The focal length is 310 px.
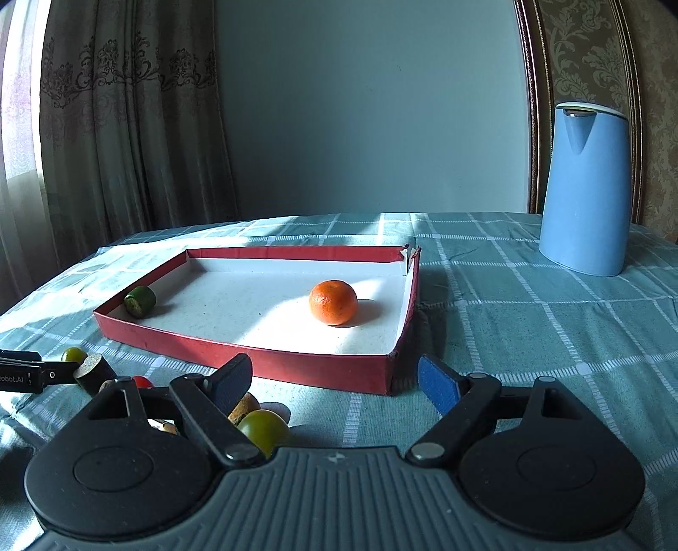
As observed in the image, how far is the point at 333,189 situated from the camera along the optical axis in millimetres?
1185

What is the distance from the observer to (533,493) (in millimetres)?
38

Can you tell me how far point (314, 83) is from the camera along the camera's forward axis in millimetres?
1024

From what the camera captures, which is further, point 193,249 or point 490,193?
point 490,193

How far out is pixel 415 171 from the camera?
103.3 cm

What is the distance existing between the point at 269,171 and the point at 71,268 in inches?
35.26

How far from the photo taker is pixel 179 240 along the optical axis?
56.7cm

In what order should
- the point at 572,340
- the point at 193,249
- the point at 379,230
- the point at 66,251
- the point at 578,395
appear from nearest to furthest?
the point at 578,395, the point at 572,340, the point at 193,249, the point at 379,230, the point at 66,251

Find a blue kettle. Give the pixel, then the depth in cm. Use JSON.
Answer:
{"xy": [587, 189], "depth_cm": 30.2}

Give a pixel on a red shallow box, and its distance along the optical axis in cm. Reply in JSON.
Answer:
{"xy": [271, 357], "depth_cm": 20.8}

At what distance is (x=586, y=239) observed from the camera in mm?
320

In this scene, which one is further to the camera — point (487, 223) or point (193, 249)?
point (487, 223)

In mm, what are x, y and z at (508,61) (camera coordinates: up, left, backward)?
(700, -549, -715)

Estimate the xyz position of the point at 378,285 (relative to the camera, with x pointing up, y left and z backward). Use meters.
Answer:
(-0.004, -0.047, -0.341)

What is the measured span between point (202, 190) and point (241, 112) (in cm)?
37.8

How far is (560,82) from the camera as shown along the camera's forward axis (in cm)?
60.8

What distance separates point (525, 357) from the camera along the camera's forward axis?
21.2 cm

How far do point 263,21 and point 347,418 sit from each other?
1.439 metres

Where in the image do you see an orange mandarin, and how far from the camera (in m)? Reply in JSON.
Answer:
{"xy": [333, 302], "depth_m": 0.270}

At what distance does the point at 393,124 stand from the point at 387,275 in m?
0.840
